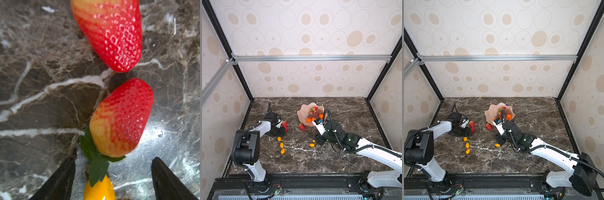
shift to point the jaws at the strawberry at (121, 117): right: 6 mm, then up: 45 mm
